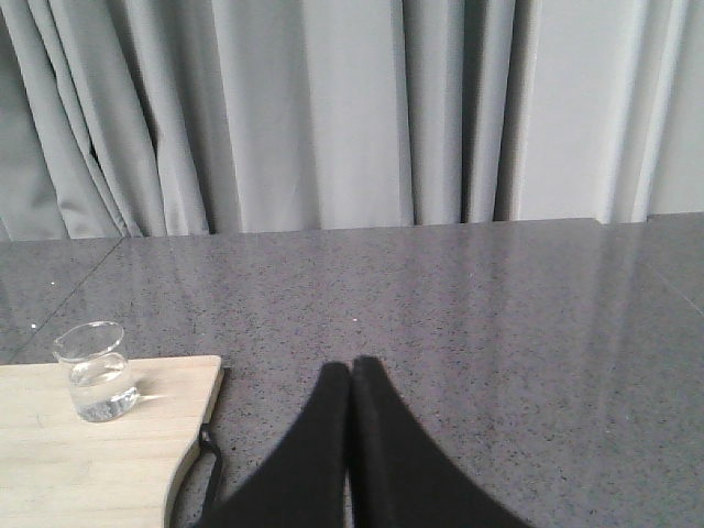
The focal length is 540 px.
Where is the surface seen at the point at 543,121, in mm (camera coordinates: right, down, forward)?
(245, -171, 709)

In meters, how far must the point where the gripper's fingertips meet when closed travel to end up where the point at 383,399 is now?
0.02

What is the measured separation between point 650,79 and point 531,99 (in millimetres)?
143

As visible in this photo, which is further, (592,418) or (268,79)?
(268,79)

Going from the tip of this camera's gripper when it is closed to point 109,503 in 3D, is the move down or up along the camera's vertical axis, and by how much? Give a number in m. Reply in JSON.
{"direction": "down", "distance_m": 0.125}

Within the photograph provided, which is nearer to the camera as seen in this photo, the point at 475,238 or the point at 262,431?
the point at 262,431

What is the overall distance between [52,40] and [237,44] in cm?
22.0

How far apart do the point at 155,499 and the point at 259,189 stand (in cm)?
47.2

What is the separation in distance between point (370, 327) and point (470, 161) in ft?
1.06

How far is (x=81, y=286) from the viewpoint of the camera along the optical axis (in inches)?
25.35

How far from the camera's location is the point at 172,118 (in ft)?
2.29

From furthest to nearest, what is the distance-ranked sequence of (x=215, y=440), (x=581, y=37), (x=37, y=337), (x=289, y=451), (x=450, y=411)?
(x=581, y=37), (x=37, y=337), (x=450, y=411), (x=215, y=440), (x=289, y=451)

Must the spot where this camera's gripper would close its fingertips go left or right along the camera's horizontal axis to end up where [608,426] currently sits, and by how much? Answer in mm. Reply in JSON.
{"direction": "right", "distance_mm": 188}

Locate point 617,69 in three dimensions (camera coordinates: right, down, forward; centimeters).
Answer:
(32.6, -22.8, 67.9)

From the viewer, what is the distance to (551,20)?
654mm

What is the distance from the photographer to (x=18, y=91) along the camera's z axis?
71.3 cm

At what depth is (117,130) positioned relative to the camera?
2.327ft

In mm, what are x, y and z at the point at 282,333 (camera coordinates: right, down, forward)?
(-74, 81, 537)

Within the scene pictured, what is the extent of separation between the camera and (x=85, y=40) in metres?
0.65

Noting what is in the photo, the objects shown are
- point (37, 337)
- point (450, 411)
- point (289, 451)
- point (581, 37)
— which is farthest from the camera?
point (581, 37)

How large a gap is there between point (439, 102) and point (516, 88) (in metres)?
0.10

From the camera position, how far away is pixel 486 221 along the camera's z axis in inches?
30.66

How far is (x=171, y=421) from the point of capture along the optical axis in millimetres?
404

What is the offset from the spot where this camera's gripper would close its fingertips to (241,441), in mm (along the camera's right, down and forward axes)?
(-87, 111, 290)

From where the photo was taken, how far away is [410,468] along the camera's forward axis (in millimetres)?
74

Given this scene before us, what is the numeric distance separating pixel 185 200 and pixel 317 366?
1.225 feet

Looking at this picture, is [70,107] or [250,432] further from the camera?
[70,107]
